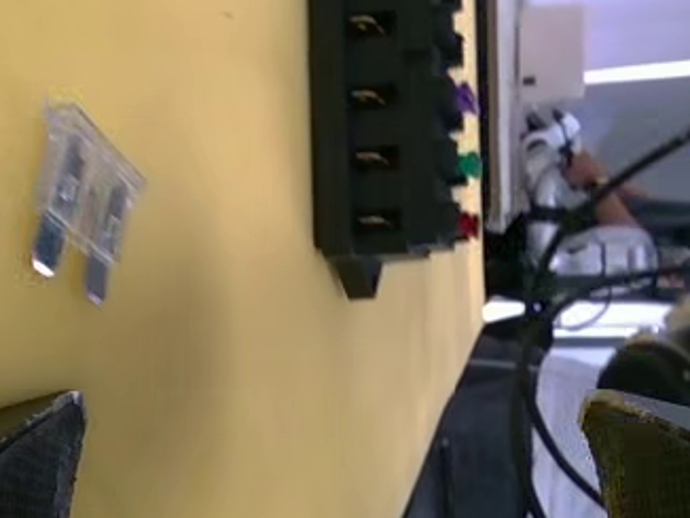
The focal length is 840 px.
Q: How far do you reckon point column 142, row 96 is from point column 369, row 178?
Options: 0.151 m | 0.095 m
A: 0.095 m
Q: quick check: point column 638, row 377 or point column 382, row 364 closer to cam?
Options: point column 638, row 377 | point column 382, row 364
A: point column 382, row 364
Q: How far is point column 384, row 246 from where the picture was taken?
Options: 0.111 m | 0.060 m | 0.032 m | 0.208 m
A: 0.208 m
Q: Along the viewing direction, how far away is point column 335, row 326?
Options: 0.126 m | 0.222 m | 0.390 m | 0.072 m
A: 0.222 m
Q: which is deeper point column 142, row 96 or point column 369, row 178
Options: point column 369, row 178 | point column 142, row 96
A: point column 369, row 178
